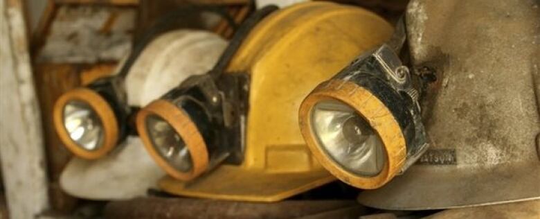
[request] How much does the headlamp lens at (347, 138) measure along its longest side?
Options: 0.122 m | 0.060 m
[reply] 0.060 m
